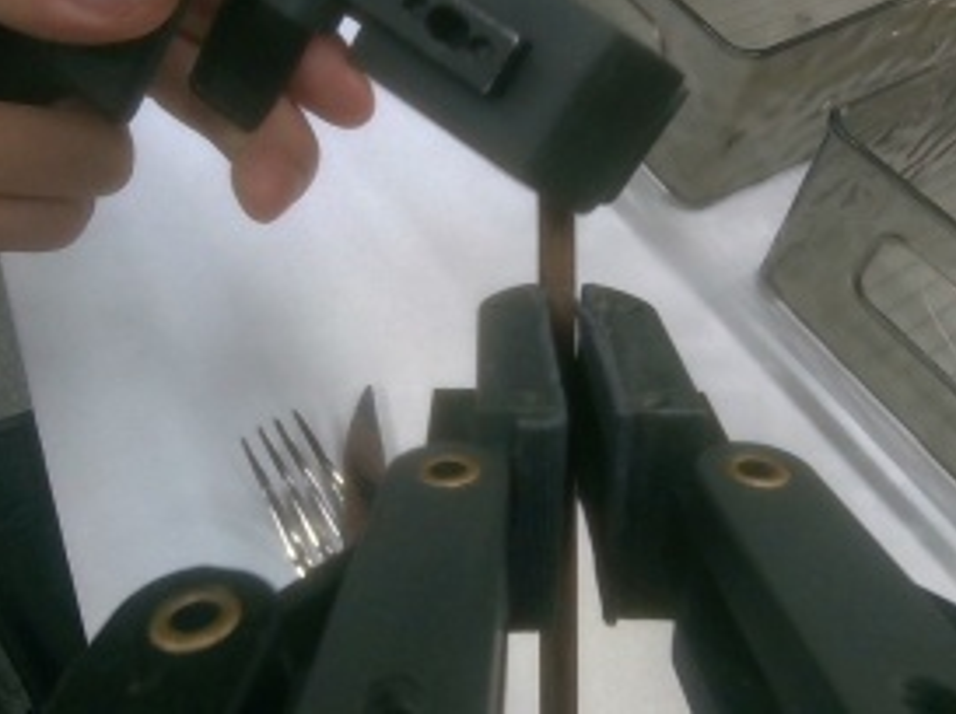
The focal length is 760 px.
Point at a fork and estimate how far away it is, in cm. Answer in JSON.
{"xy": [299, 484], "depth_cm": 23.2}
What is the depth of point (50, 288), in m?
0.272
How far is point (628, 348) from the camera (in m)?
0.082
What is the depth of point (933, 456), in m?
0.240
